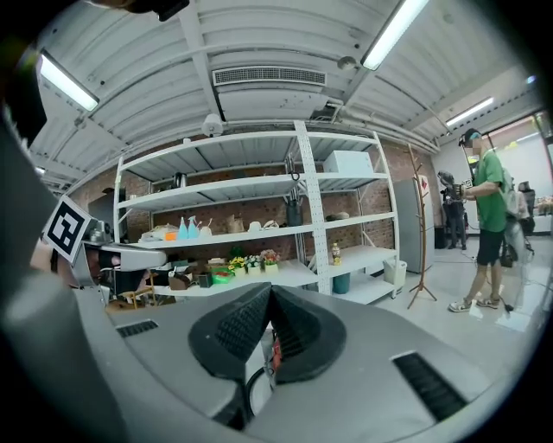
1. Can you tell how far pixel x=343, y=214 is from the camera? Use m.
1.104 meters
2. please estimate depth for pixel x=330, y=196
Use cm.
169.9 centimeters
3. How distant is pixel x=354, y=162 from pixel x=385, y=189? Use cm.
137.2 centimeters
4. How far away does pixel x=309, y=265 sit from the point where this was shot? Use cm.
120.8 centimeters
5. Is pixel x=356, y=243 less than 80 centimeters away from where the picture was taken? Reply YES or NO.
NO
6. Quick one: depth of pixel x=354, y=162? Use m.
1.115 meters
